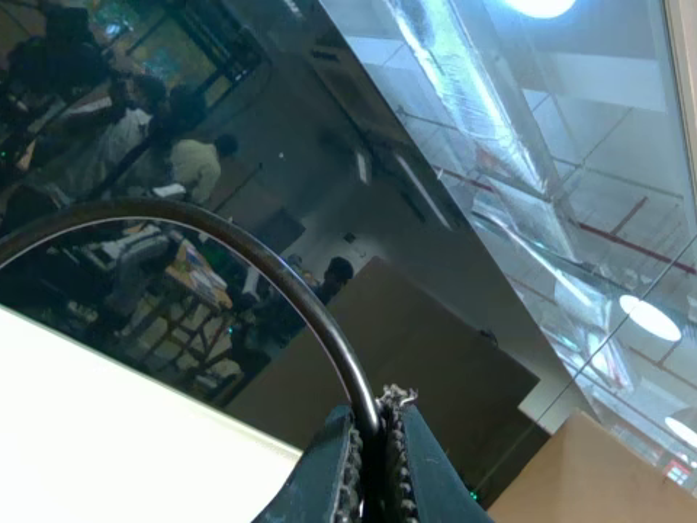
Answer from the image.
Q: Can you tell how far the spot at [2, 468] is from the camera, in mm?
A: 493 millimeters.
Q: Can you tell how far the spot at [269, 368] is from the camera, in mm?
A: 701 millimeters.
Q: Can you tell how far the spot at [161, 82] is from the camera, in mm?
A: 518 millimeters.
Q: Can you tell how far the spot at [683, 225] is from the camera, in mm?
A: 1011 millimeters.
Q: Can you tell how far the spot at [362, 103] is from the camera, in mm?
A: 623 millimeters.
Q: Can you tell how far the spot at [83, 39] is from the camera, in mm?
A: 475 millimeters.
